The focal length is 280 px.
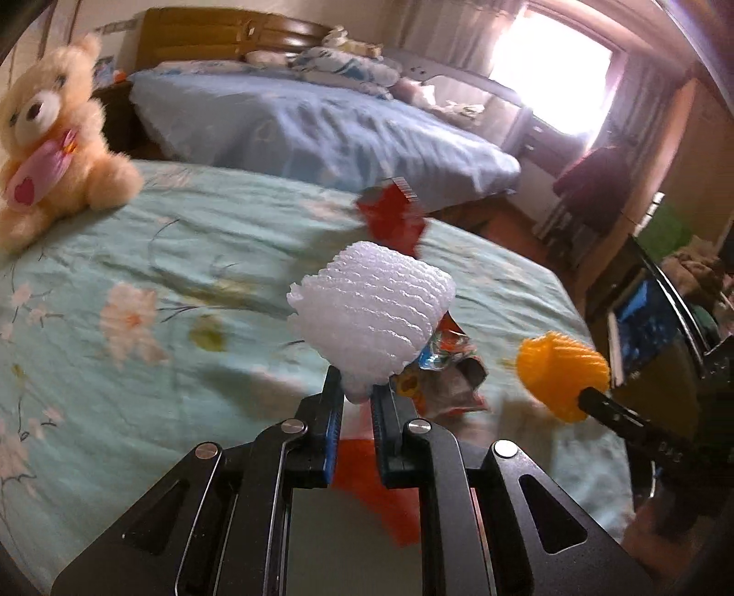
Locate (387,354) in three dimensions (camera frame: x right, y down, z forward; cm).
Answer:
(1.2, 1.8, 9.7)

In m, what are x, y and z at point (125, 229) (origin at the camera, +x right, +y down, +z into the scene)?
(-0.210, -0.067, 0.193)

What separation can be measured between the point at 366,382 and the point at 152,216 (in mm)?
255

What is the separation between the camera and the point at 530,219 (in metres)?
2.18

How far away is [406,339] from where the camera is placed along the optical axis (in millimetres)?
101

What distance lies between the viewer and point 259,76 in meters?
1.27

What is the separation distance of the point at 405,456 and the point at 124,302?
196 mm

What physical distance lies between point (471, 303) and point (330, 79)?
1664 mm

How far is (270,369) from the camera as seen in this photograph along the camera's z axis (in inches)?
6.20

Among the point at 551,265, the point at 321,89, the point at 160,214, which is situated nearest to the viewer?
the point at 160,214

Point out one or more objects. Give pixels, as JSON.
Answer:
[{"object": "white foam fruit net", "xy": [374, 317]}]

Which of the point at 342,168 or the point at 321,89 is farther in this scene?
the point at 321,89

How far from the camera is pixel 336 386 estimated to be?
101mm

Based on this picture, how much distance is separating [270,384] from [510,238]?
205.6cm

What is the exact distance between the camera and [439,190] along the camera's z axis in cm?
69.9

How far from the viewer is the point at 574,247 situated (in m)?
1.85

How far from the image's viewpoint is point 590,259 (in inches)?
64.32

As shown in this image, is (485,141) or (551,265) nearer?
(485,141)
